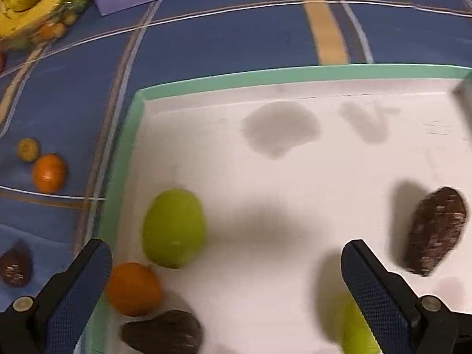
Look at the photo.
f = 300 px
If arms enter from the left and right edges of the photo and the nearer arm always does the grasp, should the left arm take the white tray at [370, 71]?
no
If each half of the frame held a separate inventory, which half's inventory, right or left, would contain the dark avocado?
left
